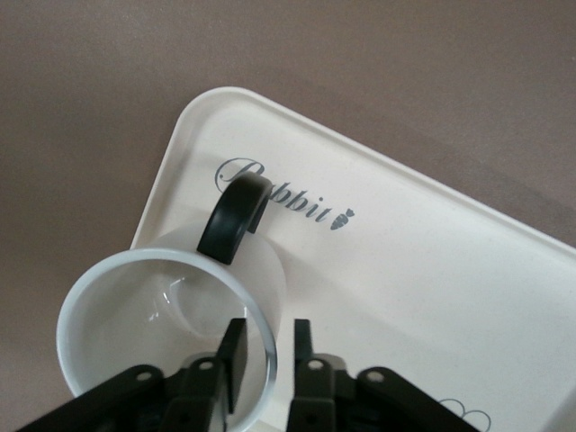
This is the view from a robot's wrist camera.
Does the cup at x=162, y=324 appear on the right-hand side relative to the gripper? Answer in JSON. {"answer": false}
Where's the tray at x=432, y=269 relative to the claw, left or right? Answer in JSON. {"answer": "right"}
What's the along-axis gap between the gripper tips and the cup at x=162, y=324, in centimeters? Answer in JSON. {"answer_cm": 5.1}
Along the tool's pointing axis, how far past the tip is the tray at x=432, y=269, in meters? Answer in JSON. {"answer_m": 0.049}
